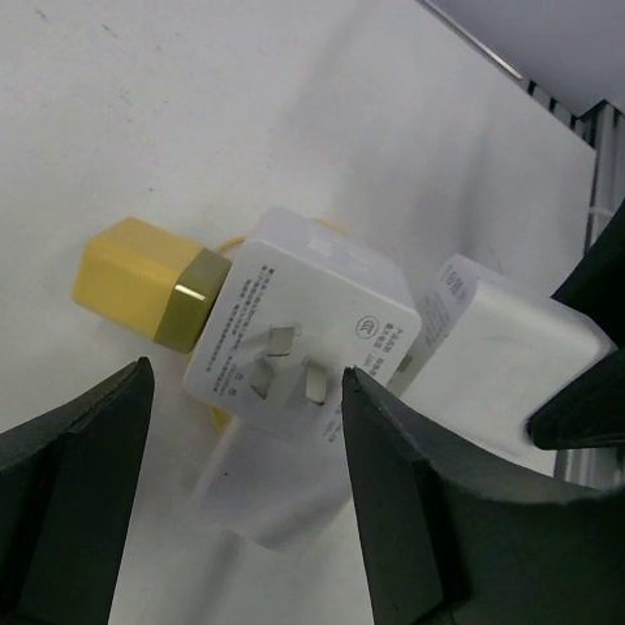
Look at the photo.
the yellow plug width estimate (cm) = 4.5
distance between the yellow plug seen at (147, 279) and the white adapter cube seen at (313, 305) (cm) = 5.3
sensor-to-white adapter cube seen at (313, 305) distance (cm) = 15.3
